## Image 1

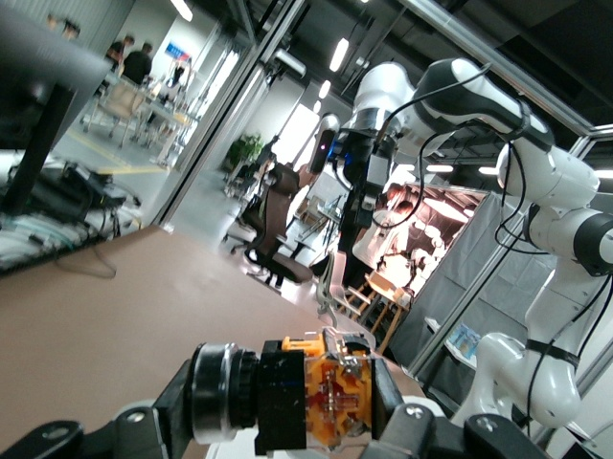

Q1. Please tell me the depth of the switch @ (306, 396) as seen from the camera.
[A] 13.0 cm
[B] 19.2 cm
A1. A

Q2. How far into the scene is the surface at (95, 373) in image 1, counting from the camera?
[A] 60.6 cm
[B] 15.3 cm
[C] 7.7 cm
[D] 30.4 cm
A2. A

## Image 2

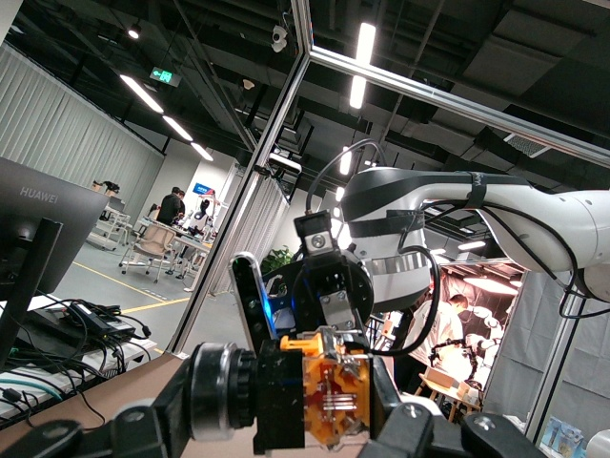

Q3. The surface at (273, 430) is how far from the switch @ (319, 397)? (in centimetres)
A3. 2.0 cm

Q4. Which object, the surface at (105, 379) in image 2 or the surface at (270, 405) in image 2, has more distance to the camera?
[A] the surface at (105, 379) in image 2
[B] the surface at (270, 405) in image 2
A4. A

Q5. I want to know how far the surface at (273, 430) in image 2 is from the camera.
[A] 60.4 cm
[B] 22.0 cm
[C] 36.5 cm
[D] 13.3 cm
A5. D

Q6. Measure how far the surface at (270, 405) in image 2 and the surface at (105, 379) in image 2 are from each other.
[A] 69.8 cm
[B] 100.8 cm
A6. B

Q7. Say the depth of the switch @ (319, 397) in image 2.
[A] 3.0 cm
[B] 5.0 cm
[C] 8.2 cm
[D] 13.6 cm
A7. D

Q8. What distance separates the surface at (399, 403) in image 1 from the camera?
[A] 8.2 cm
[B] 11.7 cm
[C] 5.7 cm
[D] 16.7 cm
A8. B

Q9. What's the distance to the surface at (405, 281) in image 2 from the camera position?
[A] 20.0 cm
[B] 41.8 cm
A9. B

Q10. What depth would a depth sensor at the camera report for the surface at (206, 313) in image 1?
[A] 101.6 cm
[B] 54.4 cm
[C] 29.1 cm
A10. A

